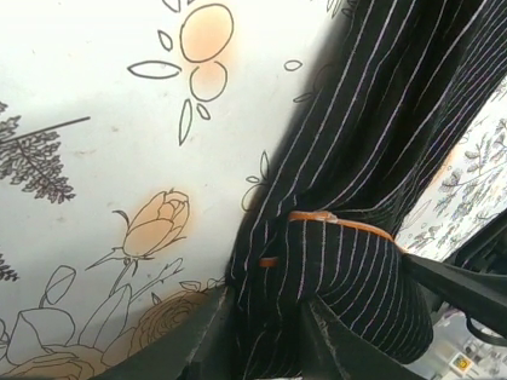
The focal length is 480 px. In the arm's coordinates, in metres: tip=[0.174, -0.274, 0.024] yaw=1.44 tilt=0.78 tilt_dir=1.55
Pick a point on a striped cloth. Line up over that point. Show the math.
Striped cloth: at (445, 18)
Going straight down, the gripper lands at: (264, 298)
Offset right in the image ≈ 0.061 m
Offset up in the image ≈ 0.072 m
Image right, in the arm's axes = (cos(yaw), sin(yaw)) = (cos(1.44), sin(1.44)) = (0.130, 0.991)
Image up, in the arm's axes = (-sin(yaw), cos(yaw)) = (-0.991, 0.130)
Move = offset right * image right + offset up * image up = 0.061 * (0.130, 0.991) + 0.072 * (-0.991, 0.130) = (-0.063, 0.070) m
New position = tip + move = (0.174, -0.274) + (-0.063, 0.070) = (0.111, -0.204) m
Distance to move = sqrt((-0.063)^2 + 0.070^2) = 0.094 m
Lined up already (within 0.02 m)? 0.094 >= 0.02, so no
